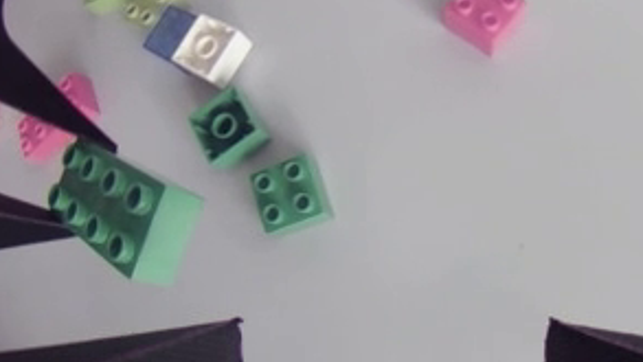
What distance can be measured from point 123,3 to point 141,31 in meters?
0.031

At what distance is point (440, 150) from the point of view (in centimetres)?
24.2

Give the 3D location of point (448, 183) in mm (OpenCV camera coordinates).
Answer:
(62, 1, 238)

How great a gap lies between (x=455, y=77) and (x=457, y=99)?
12 mm

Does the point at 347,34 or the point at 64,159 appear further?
the point at 347,34

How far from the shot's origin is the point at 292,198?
239 mm

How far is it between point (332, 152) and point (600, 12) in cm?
16.6

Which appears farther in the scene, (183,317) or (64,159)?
(183,317)

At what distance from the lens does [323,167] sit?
0.258 meters

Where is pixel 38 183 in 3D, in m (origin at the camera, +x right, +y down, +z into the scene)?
(-0.205, -0.001, 0.318)

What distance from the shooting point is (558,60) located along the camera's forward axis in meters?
0.233

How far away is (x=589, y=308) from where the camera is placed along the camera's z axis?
0.680 ft

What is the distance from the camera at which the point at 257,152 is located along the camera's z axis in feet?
0.886

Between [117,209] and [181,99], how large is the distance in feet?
0.506

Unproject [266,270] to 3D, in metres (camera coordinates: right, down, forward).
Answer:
(-0.029, 0.046, 0.256)

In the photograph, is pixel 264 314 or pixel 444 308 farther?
pixel 264 314

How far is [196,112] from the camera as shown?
0.261 meters

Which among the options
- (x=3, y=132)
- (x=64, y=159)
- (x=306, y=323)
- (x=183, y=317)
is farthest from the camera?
(x=3, y=132)

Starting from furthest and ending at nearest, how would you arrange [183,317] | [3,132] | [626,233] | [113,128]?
[3,132], [113,128], [183,317], [626,233]

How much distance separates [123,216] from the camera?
148mm

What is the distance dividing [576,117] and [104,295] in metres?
0.288

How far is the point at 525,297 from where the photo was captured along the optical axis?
0.713ft

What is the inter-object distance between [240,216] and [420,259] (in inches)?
3.86
